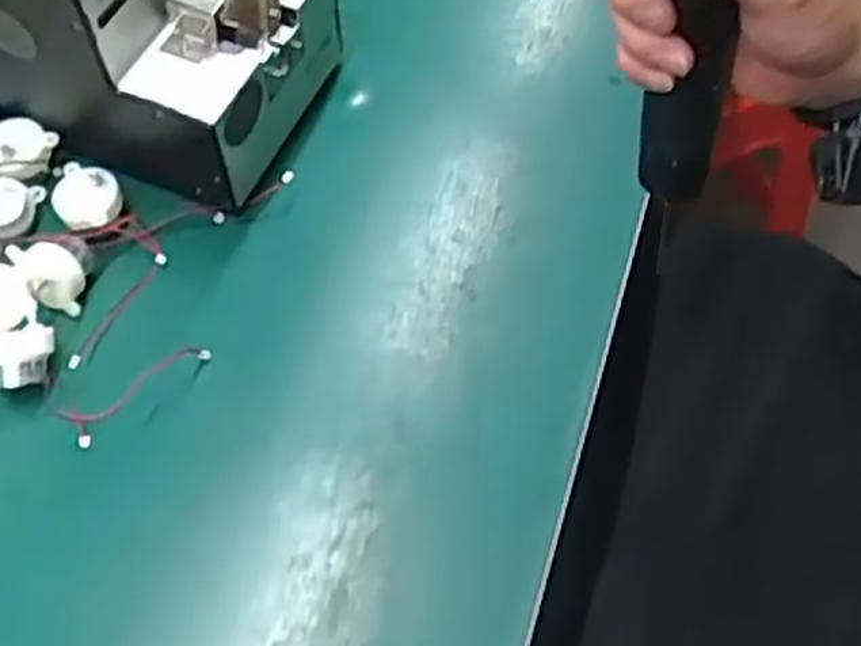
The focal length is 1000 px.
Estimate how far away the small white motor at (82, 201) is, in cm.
51.8
